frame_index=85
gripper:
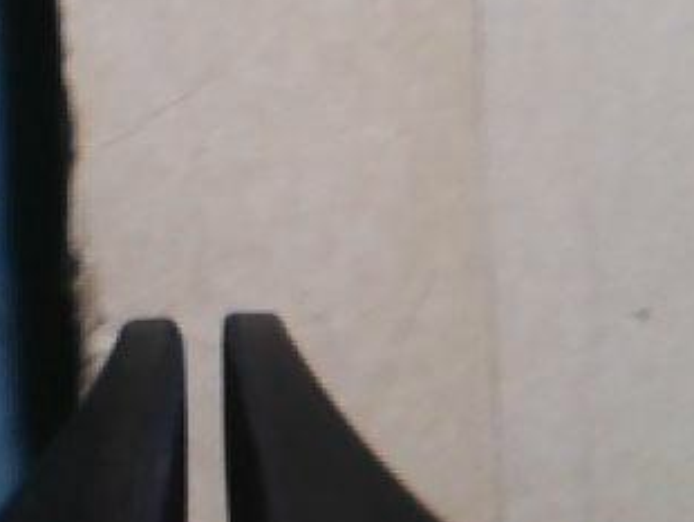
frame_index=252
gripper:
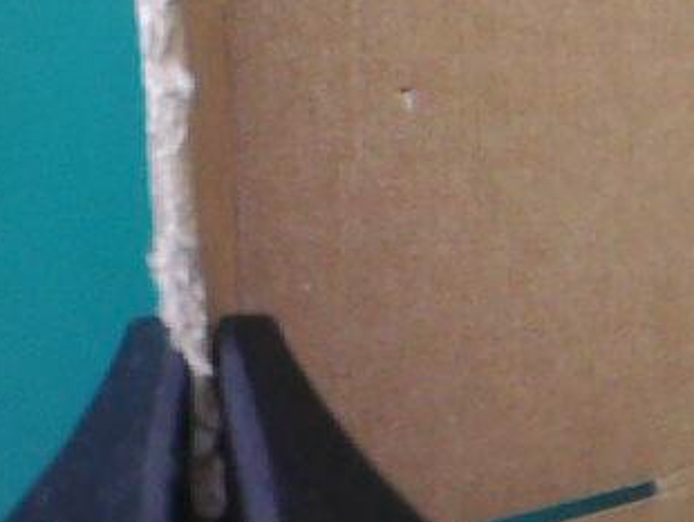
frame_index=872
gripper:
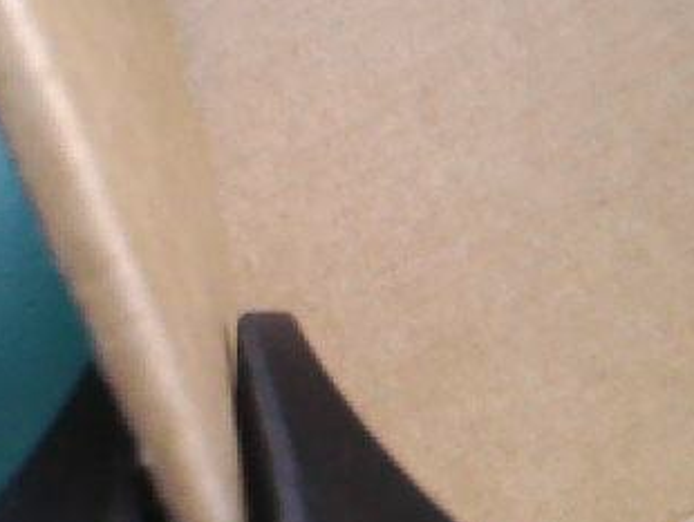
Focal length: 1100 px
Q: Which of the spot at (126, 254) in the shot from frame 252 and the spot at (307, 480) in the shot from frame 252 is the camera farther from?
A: The spot at (126, 254) in the shot from frame 252 sits farther back.
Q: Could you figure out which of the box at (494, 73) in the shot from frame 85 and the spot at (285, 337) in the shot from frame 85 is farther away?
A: The box at (494, 73) in the shot from frame 85 is the farther one.
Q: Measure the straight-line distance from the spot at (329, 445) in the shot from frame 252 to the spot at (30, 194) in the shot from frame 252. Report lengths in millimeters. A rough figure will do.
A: Somewhere around 393 mm.
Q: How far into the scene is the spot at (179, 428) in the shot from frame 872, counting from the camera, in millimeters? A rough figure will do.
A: Looks like 85 mm.
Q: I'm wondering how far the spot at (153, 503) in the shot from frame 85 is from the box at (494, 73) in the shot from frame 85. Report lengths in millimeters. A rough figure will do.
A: I get 189 mm.
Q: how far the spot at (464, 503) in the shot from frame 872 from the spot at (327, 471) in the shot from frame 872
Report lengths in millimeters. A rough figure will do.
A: Looks like 125 mm.
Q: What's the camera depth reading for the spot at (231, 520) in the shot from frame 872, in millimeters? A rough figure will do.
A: Looks like 90 mm.
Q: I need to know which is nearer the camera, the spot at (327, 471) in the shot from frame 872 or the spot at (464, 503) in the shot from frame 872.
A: Going with the spot at (327, 471) in the shot from frame 872.
